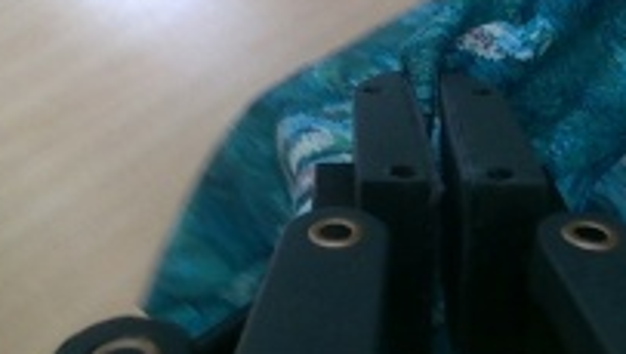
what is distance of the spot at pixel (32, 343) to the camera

That's 22.1cm.

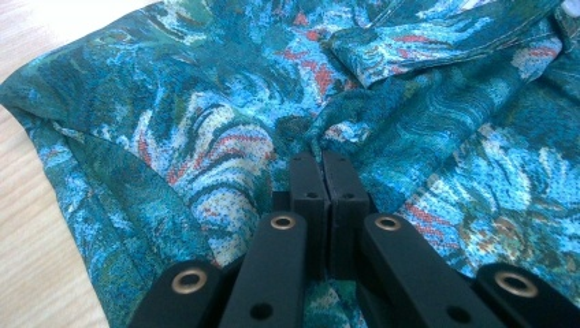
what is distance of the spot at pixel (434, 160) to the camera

That's 9.8cm.

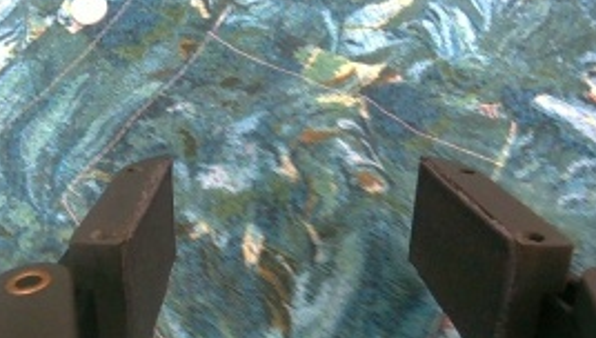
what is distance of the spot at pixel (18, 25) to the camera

That's 17.1cm.

